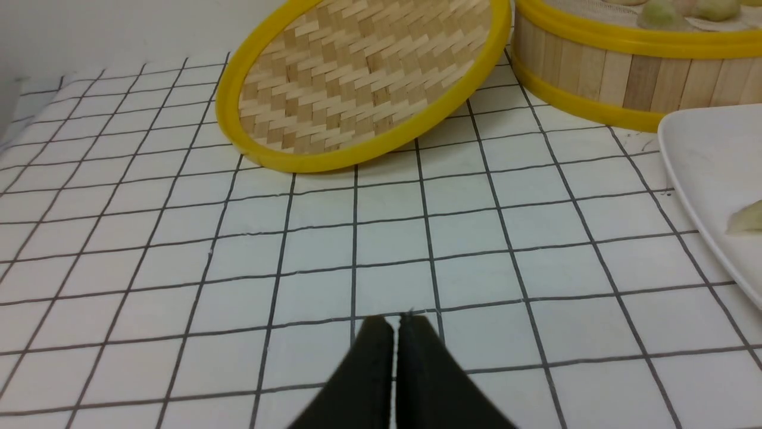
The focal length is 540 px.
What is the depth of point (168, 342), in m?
0.301
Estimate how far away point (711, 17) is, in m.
0.442
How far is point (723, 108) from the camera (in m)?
0.358
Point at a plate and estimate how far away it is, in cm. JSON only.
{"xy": [710, 137], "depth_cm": 35.4}
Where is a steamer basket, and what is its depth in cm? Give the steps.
Position in the image: (620, 75)
Edge pixels: (628, 127), (641, 29)
Apparent span = √((641 - 628)² + (127 - 29)²) = 99 px
Actual span ≈ 7.1 cm
Depth = focal length × actual span / apparent span = 540 × 7.1 / 99 = 38.7 cm
